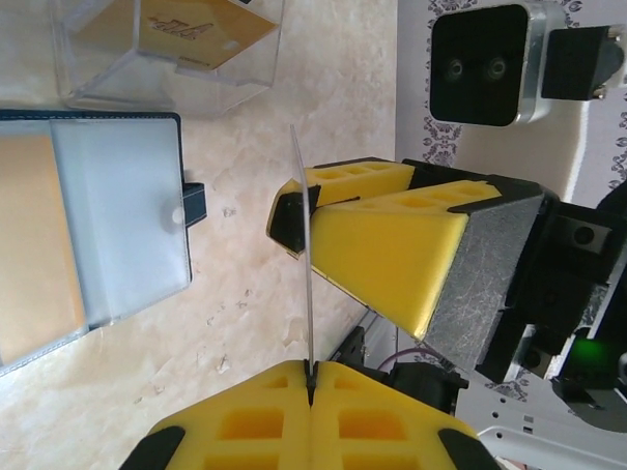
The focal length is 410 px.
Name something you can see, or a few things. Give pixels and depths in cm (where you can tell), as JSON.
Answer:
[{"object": "card holder", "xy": [123, 212], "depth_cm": 19.4}, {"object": "gold card", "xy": [175, 19], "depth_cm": 18.6}, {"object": "tan card", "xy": [25, 253], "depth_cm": 15.7}, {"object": "clear box", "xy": [248, 56]}]

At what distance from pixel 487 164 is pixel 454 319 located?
0.086 metres

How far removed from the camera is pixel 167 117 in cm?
21.5

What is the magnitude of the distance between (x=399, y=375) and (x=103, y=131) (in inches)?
15.40

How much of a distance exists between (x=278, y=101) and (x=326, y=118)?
0.322ft

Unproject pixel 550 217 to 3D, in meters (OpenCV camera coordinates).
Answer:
(0.078, -0.006, 0.134)

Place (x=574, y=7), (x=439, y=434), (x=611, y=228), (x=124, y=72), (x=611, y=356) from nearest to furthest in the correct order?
(x=439, y=434)
(x=611, y=228)
(x=611, y=356)
(x=124, y=72)
(x=574, y=7)

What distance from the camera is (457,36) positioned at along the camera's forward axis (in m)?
0.150

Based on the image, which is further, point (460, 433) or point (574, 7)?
point (574, 7)

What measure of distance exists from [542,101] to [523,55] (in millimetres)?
19

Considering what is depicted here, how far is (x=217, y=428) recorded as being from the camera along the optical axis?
65 millimetres

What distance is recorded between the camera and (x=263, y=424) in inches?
2.78

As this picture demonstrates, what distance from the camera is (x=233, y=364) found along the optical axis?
0.315 meters

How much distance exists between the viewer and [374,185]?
145 mm

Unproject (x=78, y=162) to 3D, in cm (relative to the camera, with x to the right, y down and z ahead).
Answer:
(-10.2, -3.2, 17.4)

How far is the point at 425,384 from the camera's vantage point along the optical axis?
0.430 meters

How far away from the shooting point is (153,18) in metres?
0.179

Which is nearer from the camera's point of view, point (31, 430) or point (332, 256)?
point (332, 256)
